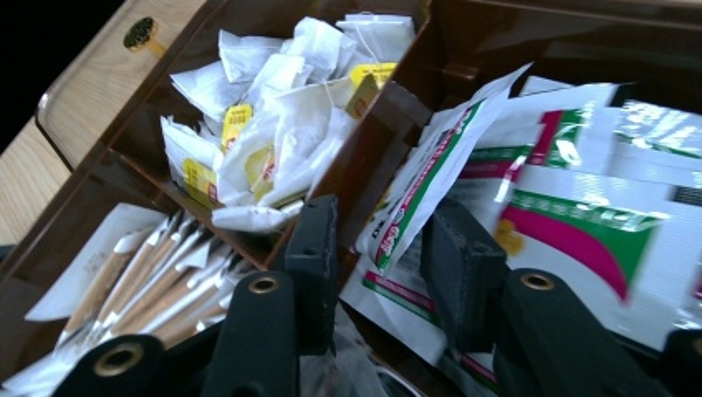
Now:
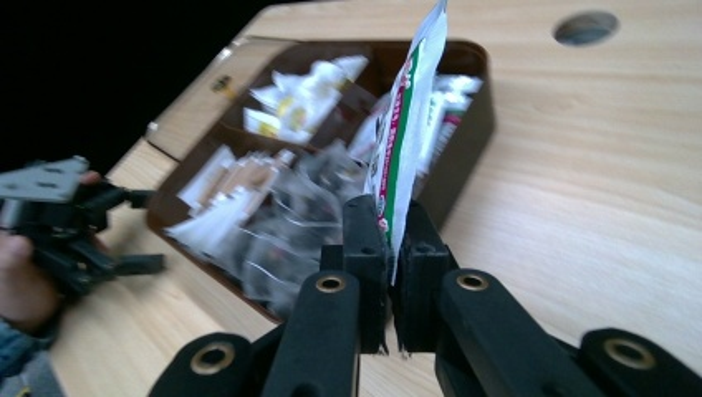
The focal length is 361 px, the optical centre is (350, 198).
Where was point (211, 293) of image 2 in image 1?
out of view
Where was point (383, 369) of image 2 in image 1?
out of view
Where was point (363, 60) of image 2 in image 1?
[407, 26]
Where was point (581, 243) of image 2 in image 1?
out of view
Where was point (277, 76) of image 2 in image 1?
[223, 44]
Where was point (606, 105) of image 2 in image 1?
out of view
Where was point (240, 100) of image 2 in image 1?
[148, 97]
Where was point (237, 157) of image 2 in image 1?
[149, 220]
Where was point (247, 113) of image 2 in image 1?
[166, 130]
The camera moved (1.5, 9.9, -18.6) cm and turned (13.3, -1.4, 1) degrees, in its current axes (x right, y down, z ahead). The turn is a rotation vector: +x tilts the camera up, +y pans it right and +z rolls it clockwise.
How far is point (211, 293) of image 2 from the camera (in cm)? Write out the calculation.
Same point in image 1: out of view, so can't triangulate
Estimated depth ≈ 32.6 cm
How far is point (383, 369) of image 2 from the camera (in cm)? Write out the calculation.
Same point in image 1: out of view, so can't triangulate
Estimated depth ≈ 23.1 cm
